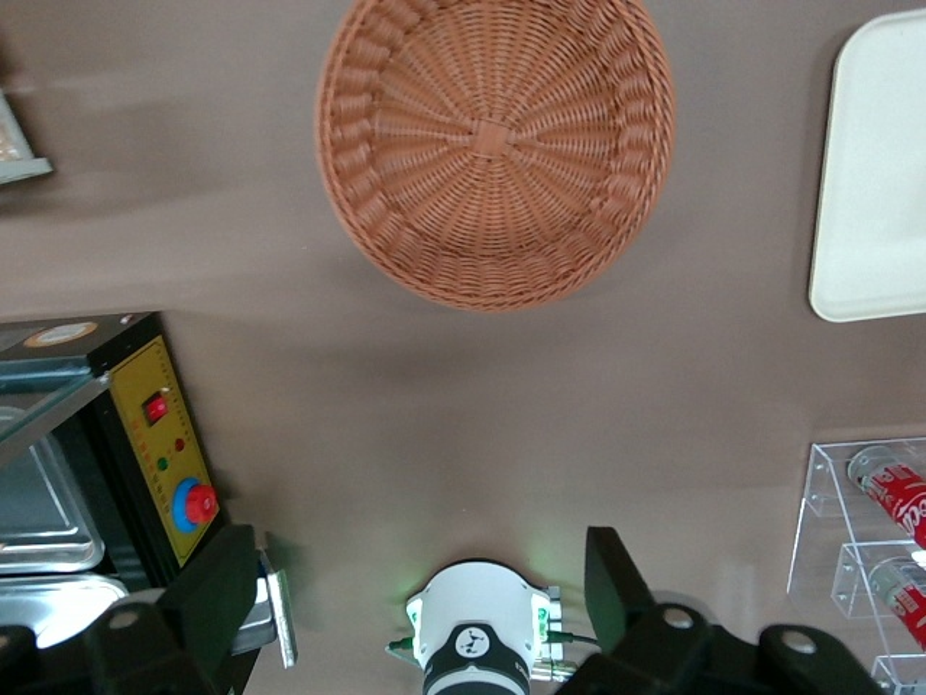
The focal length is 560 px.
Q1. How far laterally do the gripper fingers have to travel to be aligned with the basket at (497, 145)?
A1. Right by 4 cm.

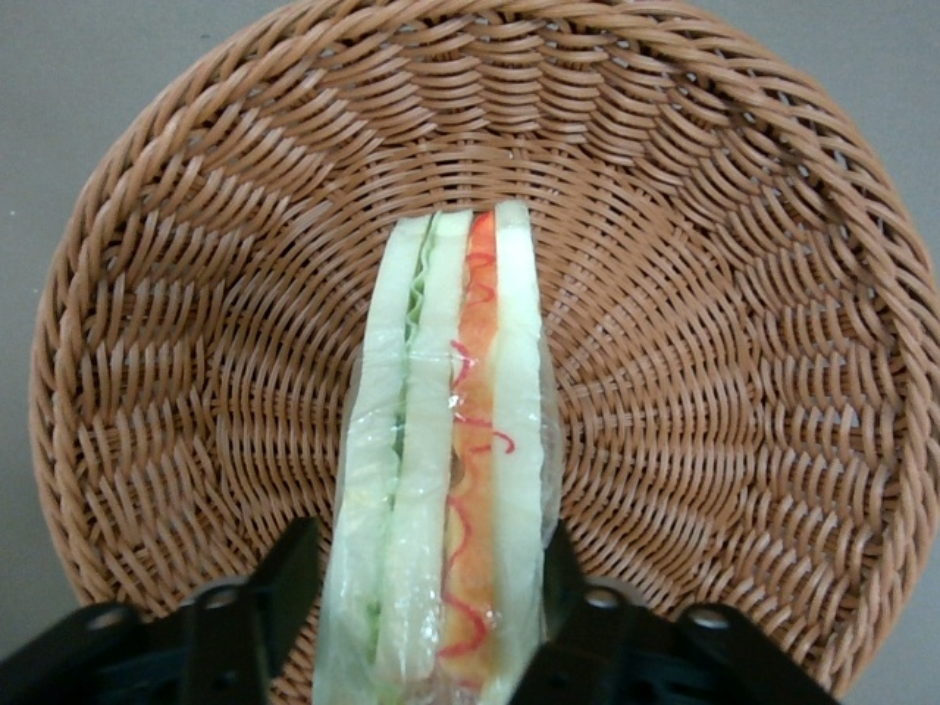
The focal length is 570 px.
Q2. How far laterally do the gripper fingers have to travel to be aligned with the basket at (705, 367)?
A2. Right by 10 cm.

